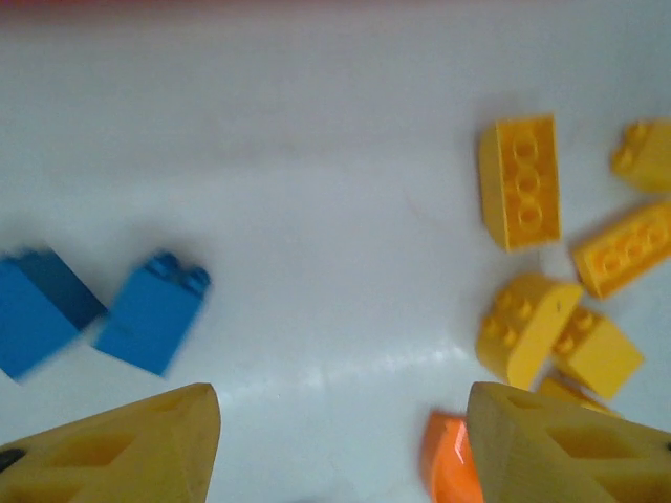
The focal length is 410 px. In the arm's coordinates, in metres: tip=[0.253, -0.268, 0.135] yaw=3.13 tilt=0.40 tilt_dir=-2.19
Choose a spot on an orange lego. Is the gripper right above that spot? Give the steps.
Orange lego: at (611, 259)
Spot straight below the gripper: (287, 292)
Offset right in the picture ≈ 0.185 m
Offset up in the picture ≈ 0.009 m
Picture right, in the arm's axes = (cos(yaw), sin(yaw)) = (cos(3.13), sin(3.13)) = (-1.000, 0.012)
Picture up, in the arm's axes = (-sin(yaw), cos(yaw)) = (-0.012, -1.000)
Move = offset right × picture right + offset up × picture up = 0.185 × (-1.000, 0.012) + 0.009 × (-0.012, -1.000) = (-0.185, -0.007) m
New position = tip + move = (0.253, -0.268) + (-0.185, -0.007) = (0.068, -0.275) m
Length of the move = √((-0.185)² + (-0.007)²) = 0.185 m
Lined up (within 0.02 m)? 0.185 ≥ 0.02, so no
